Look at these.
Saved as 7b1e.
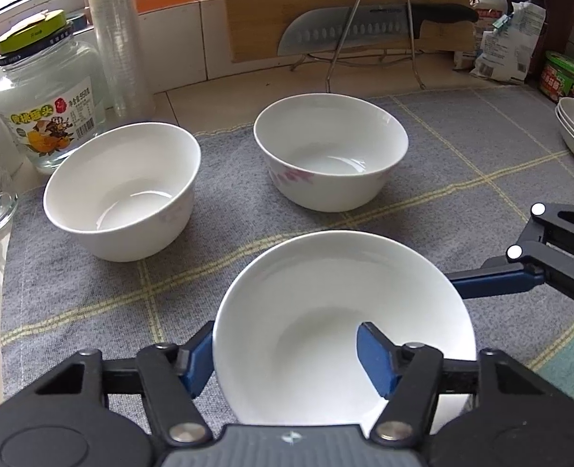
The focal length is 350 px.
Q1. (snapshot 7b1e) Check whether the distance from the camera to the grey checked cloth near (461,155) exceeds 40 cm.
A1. no

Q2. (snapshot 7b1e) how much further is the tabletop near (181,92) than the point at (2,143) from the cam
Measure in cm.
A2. Looks like 14.7 cm.

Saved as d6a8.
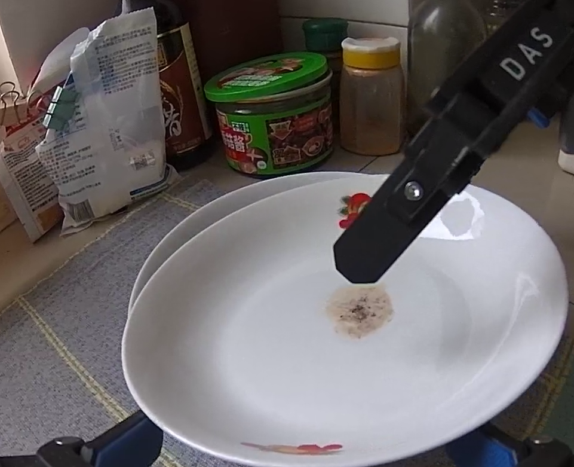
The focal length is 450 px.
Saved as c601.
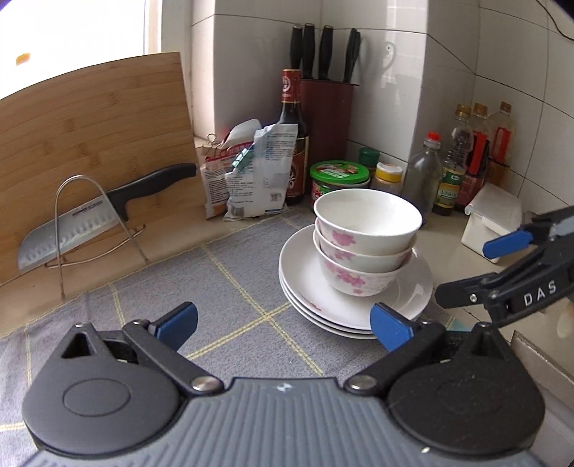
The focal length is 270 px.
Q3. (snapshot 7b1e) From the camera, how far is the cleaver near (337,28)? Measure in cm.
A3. Its depth is about 33.1 cm.

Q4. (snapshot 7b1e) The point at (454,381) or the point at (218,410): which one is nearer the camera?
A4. The point at (454,381) is nearer.

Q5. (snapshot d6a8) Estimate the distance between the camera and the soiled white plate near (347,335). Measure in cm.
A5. About 17.3 cm.

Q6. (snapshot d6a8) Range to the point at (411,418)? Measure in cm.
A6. Its depth is about 13.3 cm.

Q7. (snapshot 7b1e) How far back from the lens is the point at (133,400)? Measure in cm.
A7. It's 16.3 cm away.

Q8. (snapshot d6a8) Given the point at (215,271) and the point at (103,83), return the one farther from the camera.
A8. Looks like the point at (103,83).

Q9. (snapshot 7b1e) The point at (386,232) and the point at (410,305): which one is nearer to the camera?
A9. The point at (410,305) is closer to the camera.

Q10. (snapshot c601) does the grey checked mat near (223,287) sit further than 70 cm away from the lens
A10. no

